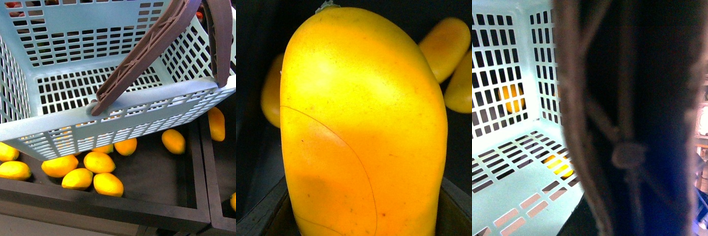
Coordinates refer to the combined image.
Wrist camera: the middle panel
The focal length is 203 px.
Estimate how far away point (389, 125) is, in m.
0.06
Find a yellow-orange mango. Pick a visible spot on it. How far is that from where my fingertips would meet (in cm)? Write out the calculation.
Where the fingertips would meet: pixel (356, 169), depth ≈ 10.0 cm
Yellow-orange mango: pixel (361, 127), depth ≈ 6.1 cm
Forward = object depth − fingertip depth = 6.1 − 10.0 = -3.9 cm
Right of the fingertips ≈ -0.2 cm
Down from the fingertips ≈ -2.2 cm
Total distance = √(forward² + right² + down²) = √((-3.9)² + (-0.2)² + (-2.2)²) = 4.5 cm
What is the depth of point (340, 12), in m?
0.06
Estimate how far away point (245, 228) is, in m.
0.06
